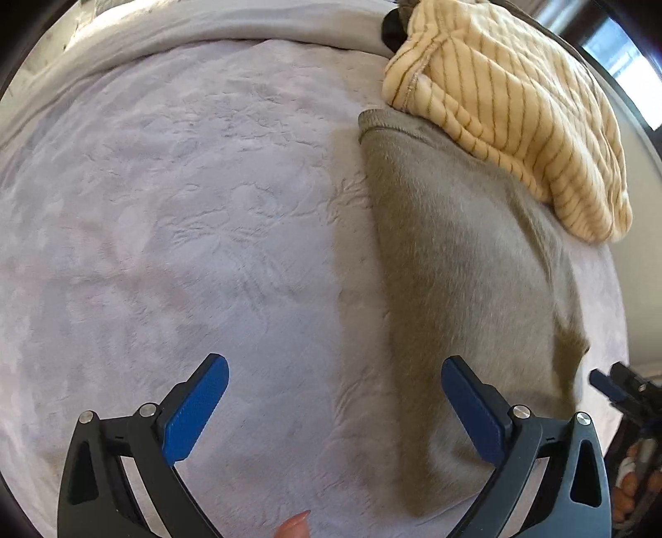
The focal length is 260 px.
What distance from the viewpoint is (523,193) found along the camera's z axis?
26.2cm

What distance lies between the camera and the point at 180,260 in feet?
0.551

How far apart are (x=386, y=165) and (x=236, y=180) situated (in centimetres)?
13.5

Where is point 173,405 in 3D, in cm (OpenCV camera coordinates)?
(-5.2, 4.1, 6.5)

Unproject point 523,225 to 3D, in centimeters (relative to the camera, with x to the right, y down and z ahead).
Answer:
(23.3, -6.6, 24.3)

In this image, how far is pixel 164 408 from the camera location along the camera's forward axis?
0.062 metres

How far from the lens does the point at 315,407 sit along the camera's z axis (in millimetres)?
156

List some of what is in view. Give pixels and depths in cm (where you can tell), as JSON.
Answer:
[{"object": "cream striped garment", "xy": [509, 108], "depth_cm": 20.6}, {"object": "grey garment", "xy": [468, 265]}, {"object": "pale lilac blanket", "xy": [174, 215], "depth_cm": 17.5}]

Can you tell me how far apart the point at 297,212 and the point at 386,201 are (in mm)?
77

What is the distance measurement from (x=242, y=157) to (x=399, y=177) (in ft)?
0.468

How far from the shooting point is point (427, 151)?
0.234m

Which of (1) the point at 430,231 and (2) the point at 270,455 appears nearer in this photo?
(2) the point at 270,455

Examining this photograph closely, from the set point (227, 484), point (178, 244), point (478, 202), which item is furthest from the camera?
point (478, 202)

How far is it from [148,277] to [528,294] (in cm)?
34.9

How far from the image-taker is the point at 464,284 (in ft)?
0.626

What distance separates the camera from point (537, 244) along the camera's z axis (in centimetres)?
24.1

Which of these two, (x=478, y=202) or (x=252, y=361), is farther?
(x=478, y=202)

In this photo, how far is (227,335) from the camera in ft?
0.525
